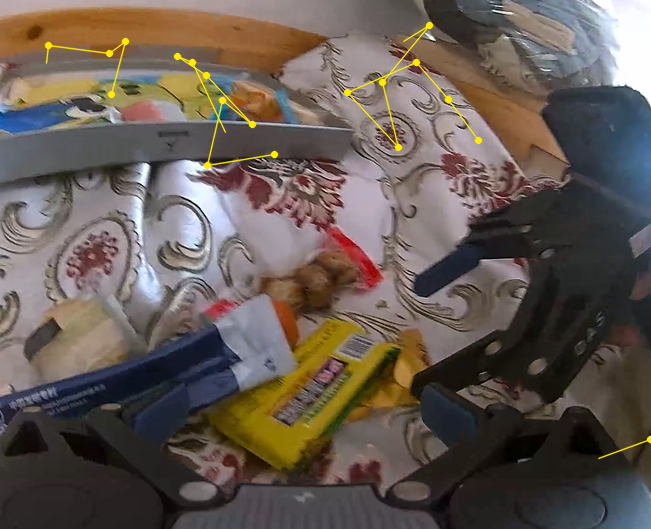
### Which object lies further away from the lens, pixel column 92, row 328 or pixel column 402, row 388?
Pixel column 402, row 388

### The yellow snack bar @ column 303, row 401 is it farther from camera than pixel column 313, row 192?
No

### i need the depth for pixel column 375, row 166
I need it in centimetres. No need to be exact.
35 centimeters

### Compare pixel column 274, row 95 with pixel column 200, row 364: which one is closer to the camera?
Pixel column 200, row 364

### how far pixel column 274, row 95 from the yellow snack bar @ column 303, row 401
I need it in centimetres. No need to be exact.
30 centimeters

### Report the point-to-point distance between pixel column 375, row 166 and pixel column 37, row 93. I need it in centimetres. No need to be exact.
40 centimeters

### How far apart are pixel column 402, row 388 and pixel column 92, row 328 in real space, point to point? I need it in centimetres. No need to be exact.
17 centimeters

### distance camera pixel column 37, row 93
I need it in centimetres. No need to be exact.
28 centimeters

